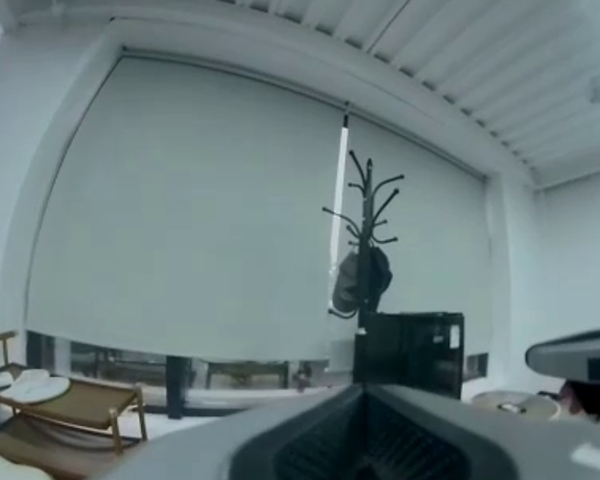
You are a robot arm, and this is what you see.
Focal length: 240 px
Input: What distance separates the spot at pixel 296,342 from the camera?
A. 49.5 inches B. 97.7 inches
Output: A
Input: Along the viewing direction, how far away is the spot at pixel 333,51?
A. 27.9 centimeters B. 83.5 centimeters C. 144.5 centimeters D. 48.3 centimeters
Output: C
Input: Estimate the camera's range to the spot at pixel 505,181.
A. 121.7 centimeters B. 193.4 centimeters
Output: B
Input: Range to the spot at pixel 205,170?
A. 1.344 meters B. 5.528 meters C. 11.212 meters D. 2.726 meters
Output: A
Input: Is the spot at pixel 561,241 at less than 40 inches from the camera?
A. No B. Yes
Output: A
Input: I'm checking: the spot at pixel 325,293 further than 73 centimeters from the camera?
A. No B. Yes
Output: B
